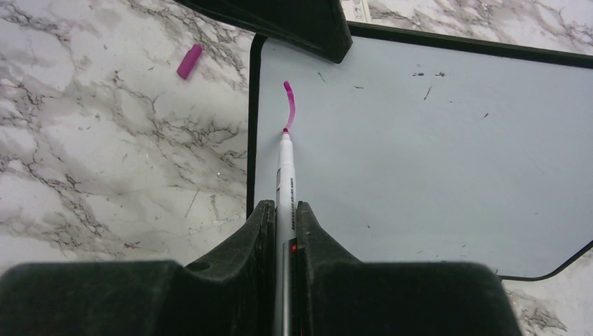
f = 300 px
[request] What's the range from the camera to pixel (116, 26) (centimetres)? Digits only.
[reply] 33.8
[request] i need the depth for pixel (106, 157)
Measure in centimetres. Digits only.
[reply] 30.3
[request] What's the depth to pixel (370, 163) (centimetres)? Digits only.
[reply] 21.2
[request] From this vantage point, how far off is pixel (297, 120) (centimetres)? Digits only.
[reply] 19.2
